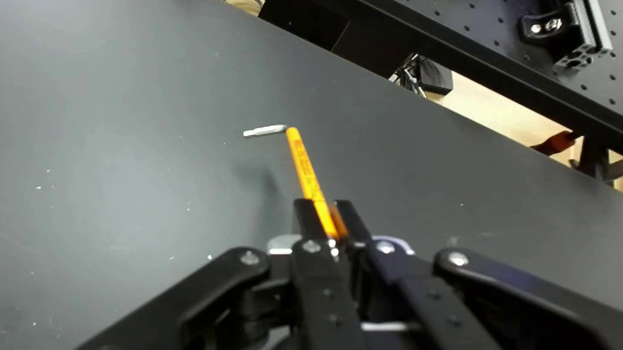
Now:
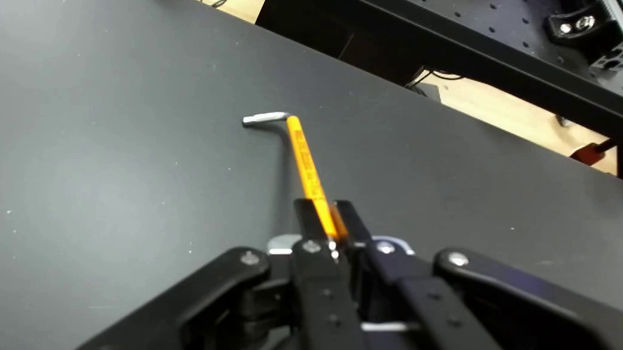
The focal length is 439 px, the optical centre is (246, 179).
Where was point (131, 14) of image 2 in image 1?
[150, 7]
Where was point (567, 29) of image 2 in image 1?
[537, 29]
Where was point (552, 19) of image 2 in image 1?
[525, 19]
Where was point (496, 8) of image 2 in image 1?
[474, 7]
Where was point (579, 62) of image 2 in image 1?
[544, 60]
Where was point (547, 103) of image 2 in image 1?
[515, 95]
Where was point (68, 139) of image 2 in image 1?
[97, 117]
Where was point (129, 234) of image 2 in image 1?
[145, 195]
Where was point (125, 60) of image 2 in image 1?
[144, 49]
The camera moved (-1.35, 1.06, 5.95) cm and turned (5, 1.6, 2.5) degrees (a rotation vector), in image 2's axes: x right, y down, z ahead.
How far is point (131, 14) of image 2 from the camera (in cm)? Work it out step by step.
In image 1: (150, 7)
Lens distortion: small
With the camera's turn undone = (150, 7) rotated by (-5, -1.6, -2.5) degrees = (134, 53)
Parallax in y = 53 - 14 = 39 px
Pixels from centre = 53 - 179 = -126 px
Depth = (focal length × move down - pixels from centre × move ahead) / parallax = (439 × 1.06 - (-126) × 5.95) / 39 = (465.34 - (-749.7)) / 39 = 1215.04 / 39 = 31.2 cm
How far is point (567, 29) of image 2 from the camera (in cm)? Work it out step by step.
In image 1: (537, 29)
Lens distortion: small
With the camera's turn undone = (537, 29) rotated by (-5, -1.6, -2.5) degrees = (507, 61)
Parallax in x = 507 - 567 = -60 px
Pixels from centre = 507 - 246 = 261 px
Depth = (focal length × move right - pixels from centre × move ahead) / parallax = (439 × (-1.35) - 261 × 5.95) / (-60) = (-592.65 - 1552.95) / (-60) = -2145.6 / (-60) = 35.8 cm
